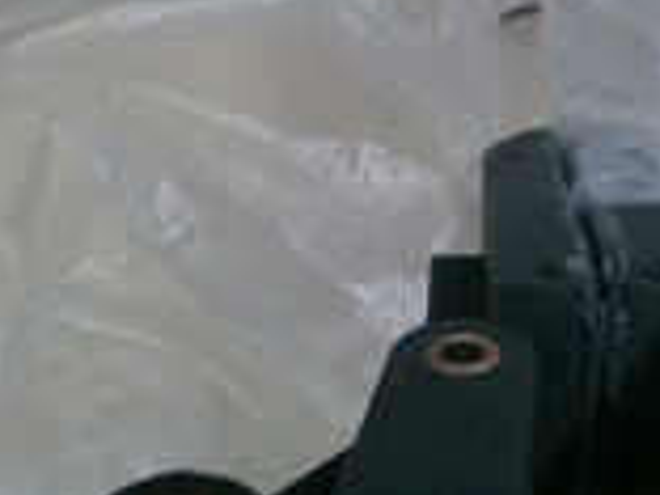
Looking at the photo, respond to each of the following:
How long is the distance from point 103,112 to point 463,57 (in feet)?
0.210

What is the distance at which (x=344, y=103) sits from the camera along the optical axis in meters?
0.164

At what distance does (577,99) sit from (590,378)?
61mm

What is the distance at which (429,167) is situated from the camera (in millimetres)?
159

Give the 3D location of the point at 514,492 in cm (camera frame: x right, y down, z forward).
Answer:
(1.2, 1.6, 6.1)

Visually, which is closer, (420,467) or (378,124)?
(420,467)

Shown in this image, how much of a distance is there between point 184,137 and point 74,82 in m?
0.022

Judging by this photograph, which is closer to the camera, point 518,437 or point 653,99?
point 518,437

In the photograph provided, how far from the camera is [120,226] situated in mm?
168

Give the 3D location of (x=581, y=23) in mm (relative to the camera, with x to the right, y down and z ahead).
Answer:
(39, -34, 135)

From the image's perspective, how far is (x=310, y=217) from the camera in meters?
0.163

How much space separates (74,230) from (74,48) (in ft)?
0.105

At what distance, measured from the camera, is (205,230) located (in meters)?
0.166

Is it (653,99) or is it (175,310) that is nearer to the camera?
(653,99)

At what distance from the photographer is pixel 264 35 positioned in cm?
16.7

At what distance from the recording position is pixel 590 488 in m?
0.085

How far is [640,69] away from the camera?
13.6 cm

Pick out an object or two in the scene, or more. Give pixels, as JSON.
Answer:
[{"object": "film", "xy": [222, 167]}]
